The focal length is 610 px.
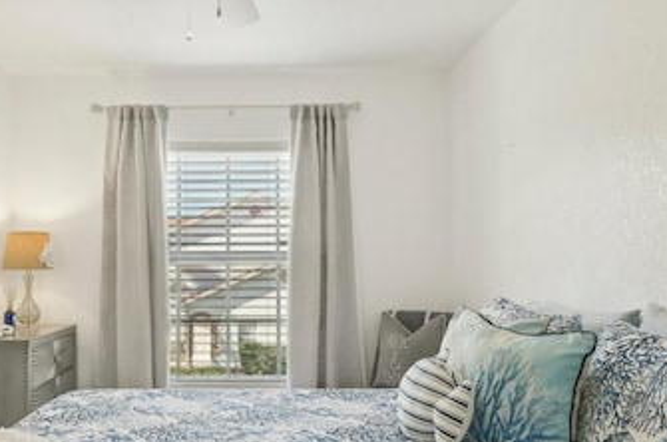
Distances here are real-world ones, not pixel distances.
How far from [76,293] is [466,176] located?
2.52 m

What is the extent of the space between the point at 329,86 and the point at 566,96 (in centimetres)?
172

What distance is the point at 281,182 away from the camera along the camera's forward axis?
4042 millimetres

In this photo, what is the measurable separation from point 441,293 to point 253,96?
1.74 metres

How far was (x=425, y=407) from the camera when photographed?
1.82 m

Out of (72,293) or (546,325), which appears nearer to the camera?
(546,325)

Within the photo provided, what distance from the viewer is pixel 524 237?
3032 mm

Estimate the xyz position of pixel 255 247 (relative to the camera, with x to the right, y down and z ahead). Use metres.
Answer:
(-0.52, 0.18, 4.01)

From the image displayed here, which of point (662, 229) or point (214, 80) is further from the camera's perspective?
point (214, 80)

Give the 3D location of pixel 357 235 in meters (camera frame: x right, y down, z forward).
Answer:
(0.13, 0.10, 3.98)

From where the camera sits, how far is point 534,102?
2.96m

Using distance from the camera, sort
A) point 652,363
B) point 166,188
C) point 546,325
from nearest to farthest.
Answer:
point 652,363 < point 546,325 < point 166,188

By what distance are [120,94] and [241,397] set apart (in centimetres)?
233

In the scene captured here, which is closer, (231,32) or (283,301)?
(231,32)

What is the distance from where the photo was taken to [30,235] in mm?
3407

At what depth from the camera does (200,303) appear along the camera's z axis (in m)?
3.93

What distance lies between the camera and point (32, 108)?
3.83 m

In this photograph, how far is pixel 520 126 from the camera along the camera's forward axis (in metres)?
3.10

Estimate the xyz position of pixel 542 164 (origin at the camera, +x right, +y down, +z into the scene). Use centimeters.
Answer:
(89, -23, 286)

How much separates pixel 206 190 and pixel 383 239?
1194mm

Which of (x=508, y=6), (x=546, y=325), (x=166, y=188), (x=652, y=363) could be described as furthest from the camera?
(x=166, y=188)

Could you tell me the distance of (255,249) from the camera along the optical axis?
401cm

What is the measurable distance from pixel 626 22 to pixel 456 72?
5.80 ft
